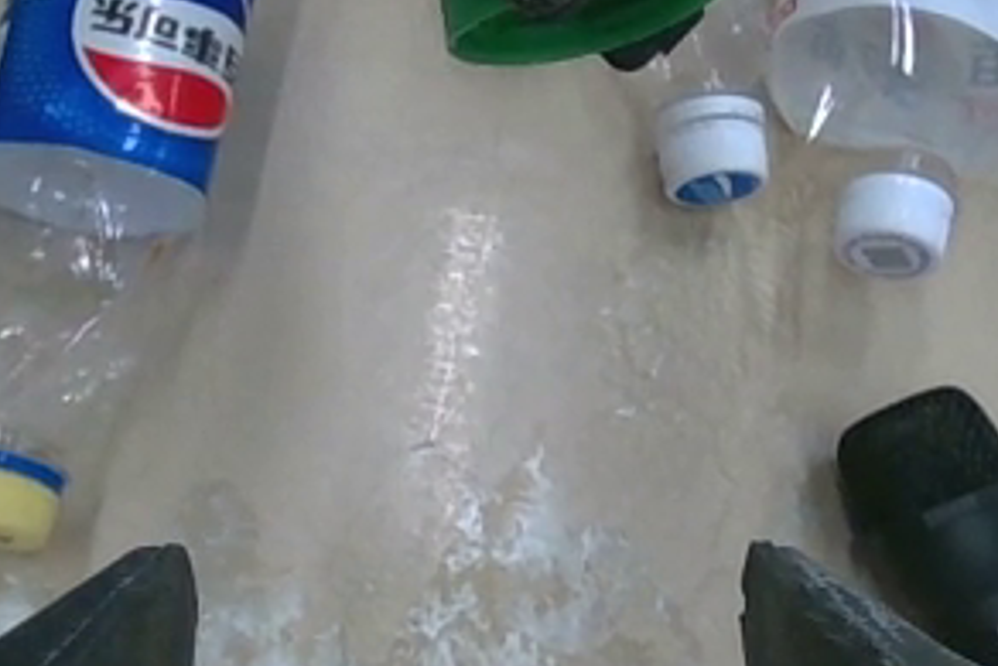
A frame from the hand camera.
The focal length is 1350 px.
If a sheet slid horizontally across the camera's lens and covered the black microphone before the white cap seen at (712,148), which side did it come in from, right or left?
Answer: Right
Imagine a barrier running down the right edge of the frame. Which would be nearer to it sideways, the black microphone or the white cap seen at (712,148)?
Answer: The black microphone
